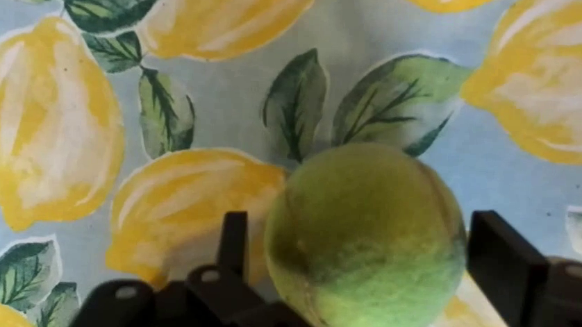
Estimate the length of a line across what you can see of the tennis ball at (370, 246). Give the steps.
Actual span ≈ 5.8 cm
Opposite edges: (280, 191), (452, 296)
Apparent span = √((452 − 280)² + (296 − 191)²) = 202 px
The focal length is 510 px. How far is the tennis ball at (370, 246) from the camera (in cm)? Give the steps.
Depth = focal length × actual span ÷ apparent span = 510 × 5.8 ÷ 202 = 14.6 cm
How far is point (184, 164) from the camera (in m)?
0.207
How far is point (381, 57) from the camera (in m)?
0.183
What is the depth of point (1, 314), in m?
0.245
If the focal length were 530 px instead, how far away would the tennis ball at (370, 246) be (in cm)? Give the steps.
Depth = focal length × actual span ÷ apparent span = 530 × 5.8 ÷ 202 = 15.2 cm
